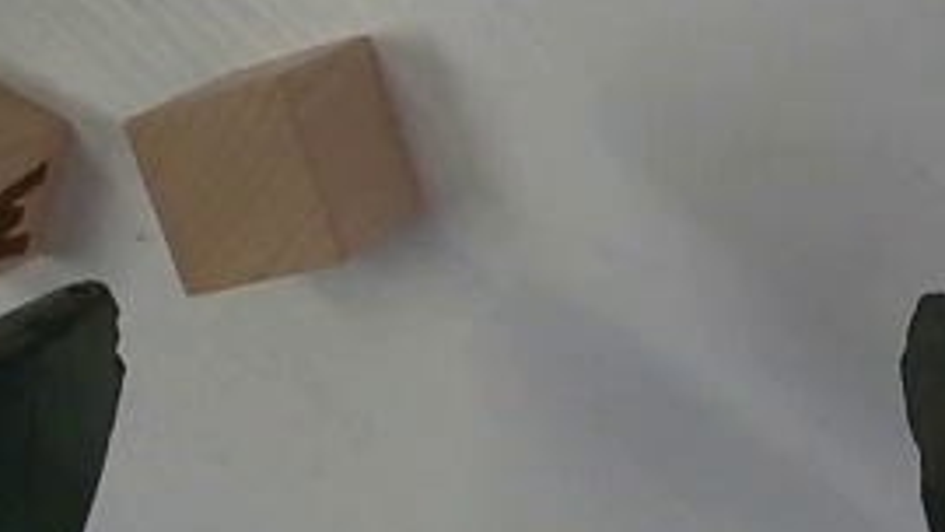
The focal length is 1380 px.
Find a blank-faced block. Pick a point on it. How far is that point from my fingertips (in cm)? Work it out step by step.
Where the fingertips would meet: at (507, 321), depth ≈ 14.9 cm
Blank-faced block: at (274, 162), depth ≈ 20.3 cm
Forward = object depth - fingertip depth = 20.3 - 14.9 = 5.4 cm
Right of the fingertips ≈ -3.6 cm
Down from the fingertips ≈ -1.7 cm
Straight-line distance = sqrt(forward^2 + right^2 + down^2) = sqrt(5.4^2 + (-3.6)^2 + (-1.7)^2) = 6.7 cm
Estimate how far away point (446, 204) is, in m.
0.229
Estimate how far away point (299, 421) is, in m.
0.251
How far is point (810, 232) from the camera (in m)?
0.211
